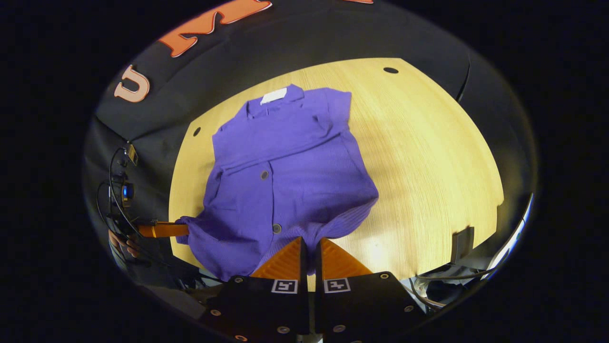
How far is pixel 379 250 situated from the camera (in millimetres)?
203

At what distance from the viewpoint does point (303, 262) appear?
3.78 inches

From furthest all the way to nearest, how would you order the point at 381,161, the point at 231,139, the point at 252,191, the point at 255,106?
the point at 255,106 > the point at 231,139 > the point at 252,191 > the point at 381,161

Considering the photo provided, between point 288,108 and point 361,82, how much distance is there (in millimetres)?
238

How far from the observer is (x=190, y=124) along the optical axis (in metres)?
0.631

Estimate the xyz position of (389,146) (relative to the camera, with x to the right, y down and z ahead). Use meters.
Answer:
(0.163, -0.067, 0.263)

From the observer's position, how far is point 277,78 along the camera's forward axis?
49.3cm

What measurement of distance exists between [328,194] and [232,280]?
21.5 cm

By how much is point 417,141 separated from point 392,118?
8.0 centimetres

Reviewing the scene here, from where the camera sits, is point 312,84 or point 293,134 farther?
point 312,84

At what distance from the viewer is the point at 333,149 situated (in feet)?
0.937

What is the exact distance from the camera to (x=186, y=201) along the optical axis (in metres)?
0.406

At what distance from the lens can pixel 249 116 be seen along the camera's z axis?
41.7 centimetres

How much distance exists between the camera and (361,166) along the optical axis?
0.259 m

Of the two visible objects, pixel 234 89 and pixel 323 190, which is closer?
pixel 323 190

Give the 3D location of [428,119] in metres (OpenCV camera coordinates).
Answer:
(0.289, -0.152, 0.250)

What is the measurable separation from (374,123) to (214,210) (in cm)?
43.7

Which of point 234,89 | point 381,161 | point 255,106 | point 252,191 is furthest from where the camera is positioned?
point 234,89

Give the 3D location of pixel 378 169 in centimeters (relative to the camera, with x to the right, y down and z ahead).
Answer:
(13.1, -1.4, 25.5)

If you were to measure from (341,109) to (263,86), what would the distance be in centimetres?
38.6

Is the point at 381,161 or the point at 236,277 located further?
the point at 381,161

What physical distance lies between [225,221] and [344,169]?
0.283 meters

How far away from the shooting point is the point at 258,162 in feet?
1.039
